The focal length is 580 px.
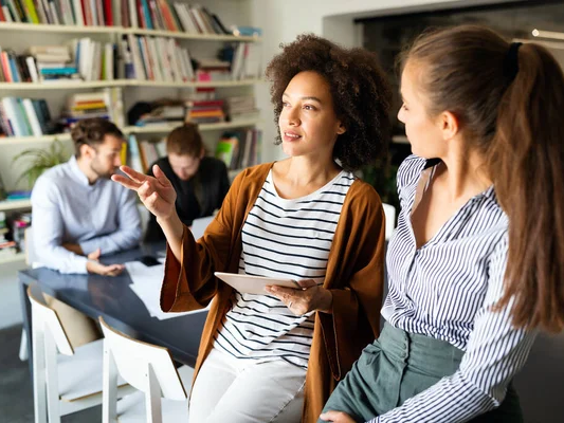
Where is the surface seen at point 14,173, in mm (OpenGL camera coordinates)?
(-1791, 251, -3915)

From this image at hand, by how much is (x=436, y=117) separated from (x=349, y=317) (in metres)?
0.63

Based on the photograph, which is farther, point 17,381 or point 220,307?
point 17,381

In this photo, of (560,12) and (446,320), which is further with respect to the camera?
(560,12)

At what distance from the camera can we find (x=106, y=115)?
403 cm

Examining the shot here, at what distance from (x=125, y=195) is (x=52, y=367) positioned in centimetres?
106

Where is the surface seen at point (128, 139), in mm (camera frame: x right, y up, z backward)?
(-1103, 521, -4201)

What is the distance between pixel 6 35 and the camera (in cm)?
377

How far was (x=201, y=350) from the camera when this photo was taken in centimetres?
159

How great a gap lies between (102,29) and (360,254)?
306 cm

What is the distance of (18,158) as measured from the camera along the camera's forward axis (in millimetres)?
3897

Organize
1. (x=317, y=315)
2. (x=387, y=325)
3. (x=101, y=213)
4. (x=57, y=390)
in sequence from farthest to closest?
(x=101, y=213)
(x=57, y=390)
(x=317, y=315)
(x=387, y=325)

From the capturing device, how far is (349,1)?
4.23 meters

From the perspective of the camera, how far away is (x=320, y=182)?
1.60 meters

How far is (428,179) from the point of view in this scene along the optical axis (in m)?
1.24

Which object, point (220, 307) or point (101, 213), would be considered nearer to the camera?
point (220, 307)

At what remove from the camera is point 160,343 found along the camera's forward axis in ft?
6.01

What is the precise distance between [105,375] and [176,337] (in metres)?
0.26

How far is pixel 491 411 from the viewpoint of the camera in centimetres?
107

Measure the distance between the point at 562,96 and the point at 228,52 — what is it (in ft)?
13.4

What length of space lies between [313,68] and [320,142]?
0.67 feet

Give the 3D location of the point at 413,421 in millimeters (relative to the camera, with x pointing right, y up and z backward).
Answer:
(238, -381, -1057)

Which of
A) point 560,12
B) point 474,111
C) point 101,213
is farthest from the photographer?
point 560,12
